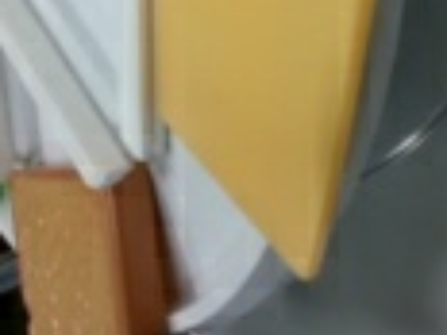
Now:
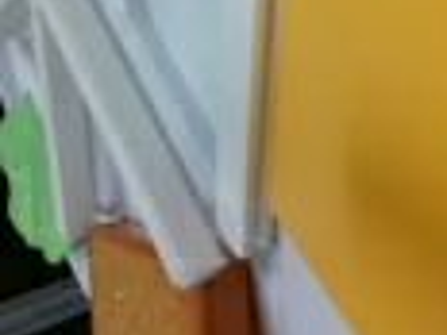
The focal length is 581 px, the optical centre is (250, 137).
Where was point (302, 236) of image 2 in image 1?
[184, 129]
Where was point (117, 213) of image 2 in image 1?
[34, 160]
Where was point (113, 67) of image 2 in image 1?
[25, 19]
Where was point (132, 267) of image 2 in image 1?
[53, 194]
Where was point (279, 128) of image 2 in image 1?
[163, 51]
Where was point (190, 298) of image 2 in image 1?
[104, 201]
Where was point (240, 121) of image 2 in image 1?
[133, 47]
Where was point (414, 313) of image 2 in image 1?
[251, 153]
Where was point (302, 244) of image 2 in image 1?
[185, 135]
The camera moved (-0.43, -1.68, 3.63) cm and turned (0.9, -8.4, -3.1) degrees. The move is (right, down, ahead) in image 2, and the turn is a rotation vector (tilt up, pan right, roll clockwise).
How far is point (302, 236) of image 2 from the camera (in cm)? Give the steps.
Match in image 1: (184, 129)
Lens distortion: small
Without the rotation = (184, 129) rotated by (-0.9, 8.4, 3.1) degrees = (270, 137)
Disparity in y = 137 - 236 = -99 px
Pixels from centre = 137 - 137 = 0 px
Depth = (focal length * move down - pixels from centre * move ahead) / disparity = (581 * (-1.68) - 0 * 3.63) / (-99) = (-976.08 - 0) / (-99) = -976.08 / (-99) = 9.9 cm
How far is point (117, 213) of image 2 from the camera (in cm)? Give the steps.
Match in image 1: (34, 160)
Lens distortion: small
Without the rotation = (34, 160) rotated by (-0.9, 8.4, 3.1) degrees = (125, 159)
Disparity in y = 159 - 213 = -54 px
Pixels from centre = 159 - 137 = 22 px
Depth = (focal length * move down - pixels from centre * move ahead) / disparity = (581 * (-1.68) - 22 * 3.63) / (-54) = (-976.08 - 79.86) / (-54) = -1055.94 / (-54) = 19.6 cm
